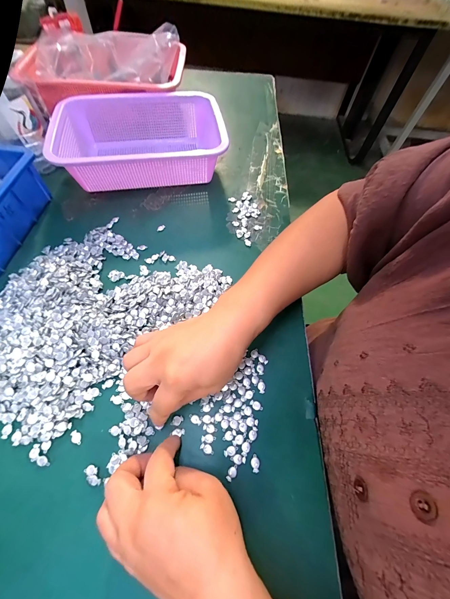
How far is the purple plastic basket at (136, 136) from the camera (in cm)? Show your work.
Edge pixels: (43, 149), (228, 135)
Real size ~ 31.8 cm
Size in the image = sqrt((228 - 43)**2 + (149 - 135)**2) = 186 px
Focal length ~ 250 px
Depth = focal length * real size / size in the image = 250 * 31.8 / 186 = 42.7 cm
